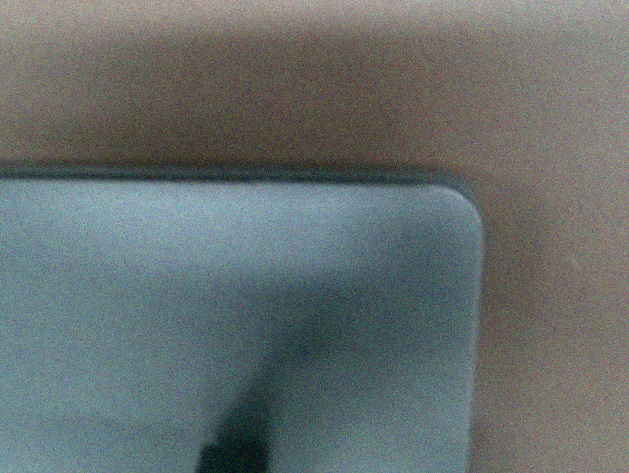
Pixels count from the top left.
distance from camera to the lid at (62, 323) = 0.16m
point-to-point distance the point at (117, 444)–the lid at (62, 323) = 0.03m
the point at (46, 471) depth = 0.17m
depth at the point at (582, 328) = 0.15m
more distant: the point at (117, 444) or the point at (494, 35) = The point at (117, 444)
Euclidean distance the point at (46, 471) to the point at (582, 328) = 0.13m
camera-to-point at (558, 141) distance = 0.14m
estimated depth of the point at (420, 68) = 0.14m
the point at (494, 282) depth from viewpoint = 0.15m
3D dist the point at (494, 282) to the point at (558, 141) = 0.03m
